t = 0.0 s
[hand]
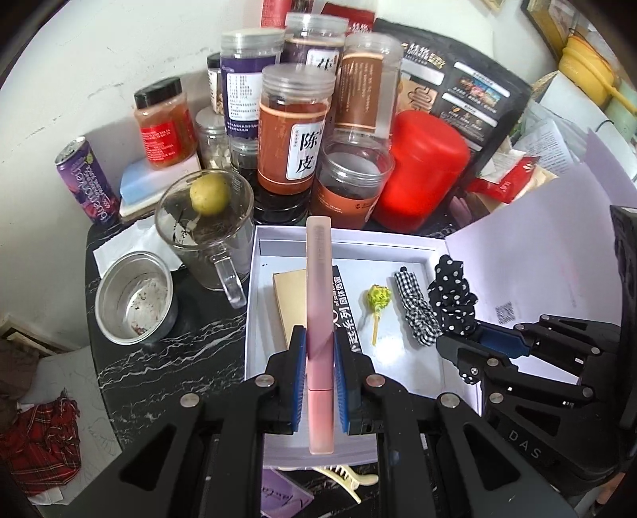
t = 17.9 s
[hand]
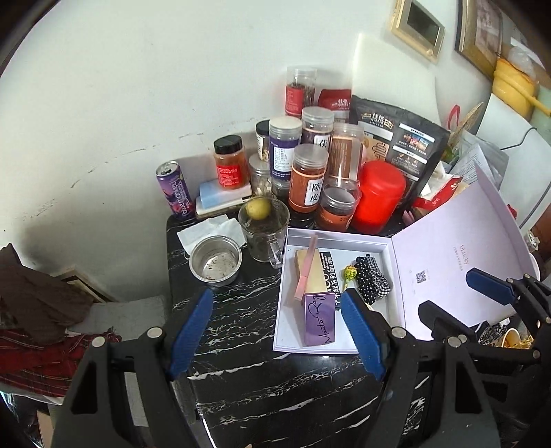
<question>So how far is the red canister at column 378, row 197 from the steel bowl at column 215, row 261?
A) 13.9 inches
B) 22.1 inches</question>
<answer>A)</answer>
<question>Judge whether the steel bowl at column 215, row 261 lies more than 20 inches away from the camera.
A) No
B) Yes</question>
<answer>A)</answer>
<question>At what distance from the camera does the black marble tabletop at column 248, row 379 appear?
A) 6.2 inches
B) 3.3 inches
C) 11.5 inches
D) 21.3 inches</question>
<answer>C)</answer>
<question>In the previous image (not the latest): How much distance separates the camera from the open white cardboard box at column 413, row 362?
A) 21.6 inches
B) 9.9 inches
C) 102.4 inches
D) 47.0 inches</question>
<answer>B)</answer>
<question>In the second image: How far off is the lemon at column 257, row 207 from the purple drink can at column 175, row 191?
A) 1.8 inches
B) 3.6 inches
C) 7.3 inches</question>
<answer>C)</answer>
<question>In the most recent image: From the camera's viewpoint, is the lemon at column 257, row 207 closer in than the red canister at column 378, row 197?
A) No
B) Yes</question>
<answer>A)</answer>
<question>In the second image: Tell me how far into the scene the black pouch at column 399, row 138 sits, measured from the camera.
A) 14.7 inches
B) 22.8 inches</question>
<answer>A)</answer>
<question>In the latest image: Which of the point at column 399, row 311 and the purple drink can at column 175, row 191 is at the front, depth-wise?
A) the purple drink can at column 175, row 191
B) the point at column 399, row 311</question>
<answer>B)</answer>
